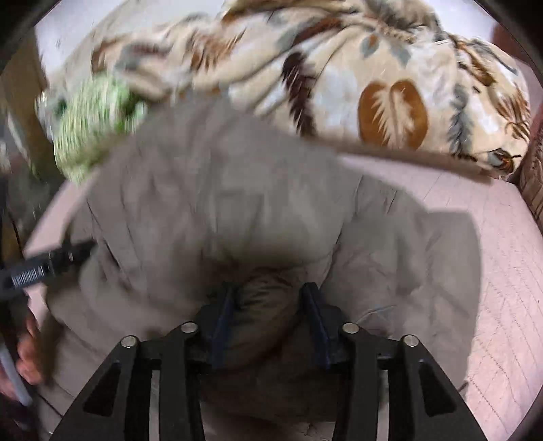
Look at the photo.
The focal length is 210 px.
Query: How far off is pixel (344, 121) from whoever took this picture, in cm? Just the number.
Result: 26.4
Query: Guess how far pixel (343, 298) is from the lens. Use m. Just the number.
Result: 0.104
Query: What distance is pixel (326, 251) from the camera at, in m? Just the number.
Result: 0.123
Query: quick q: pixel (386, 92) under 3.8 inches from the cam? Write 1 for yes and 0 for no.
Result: 0
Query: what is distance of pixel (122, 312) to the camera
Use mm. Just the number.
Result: 115
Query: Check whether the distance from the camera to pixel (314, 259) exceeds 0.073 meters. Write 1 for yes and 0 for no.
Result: 1
